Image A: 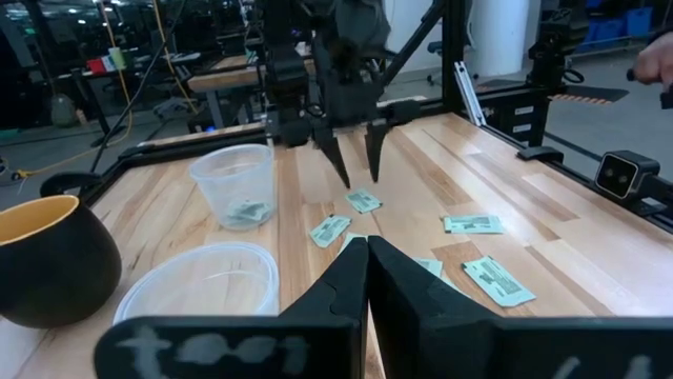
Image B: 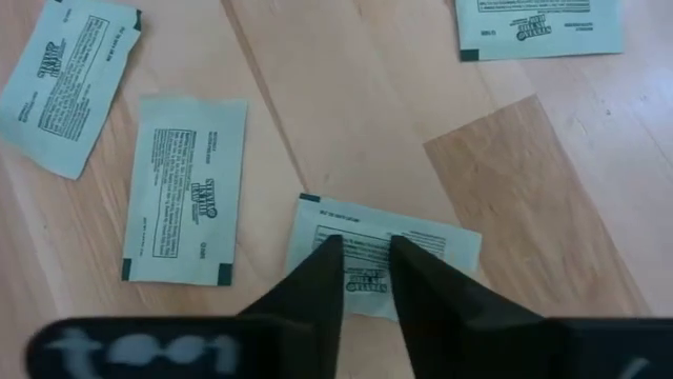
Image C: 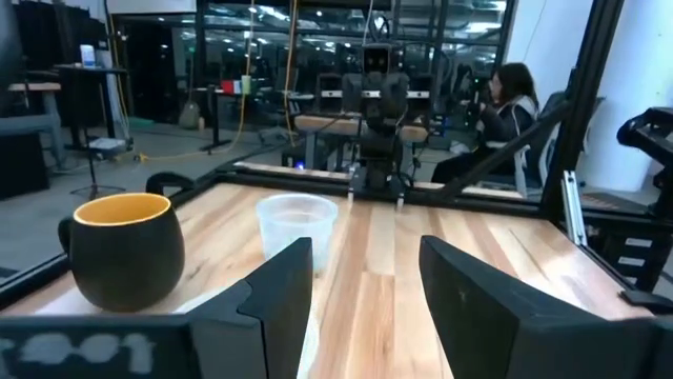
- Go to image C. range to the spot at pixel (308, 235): 41.0 cm
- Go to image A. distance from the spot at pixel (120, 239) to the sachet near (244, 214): 18.9 cm
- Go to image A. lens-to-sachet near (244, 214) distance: 43.9 cm
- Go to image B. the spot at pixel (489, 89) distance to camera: 12.3 cm
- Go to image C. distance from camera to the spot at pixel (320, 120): 201.1 cm
